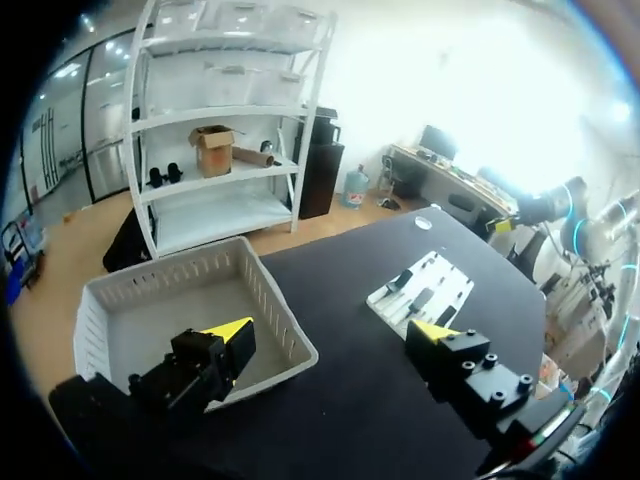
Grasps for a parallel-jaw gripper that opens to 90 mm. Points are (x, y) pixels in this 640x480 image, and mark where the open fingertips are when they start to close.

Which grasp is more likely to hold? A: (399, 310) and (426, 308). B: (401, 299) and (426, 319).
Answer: B

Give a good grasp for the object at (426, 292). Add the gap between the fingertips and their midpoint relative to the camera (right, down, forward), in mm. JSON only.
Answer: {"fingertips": [[410, 296], [426, 311]], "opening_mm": 43, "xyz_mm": [166, 111, 357]}

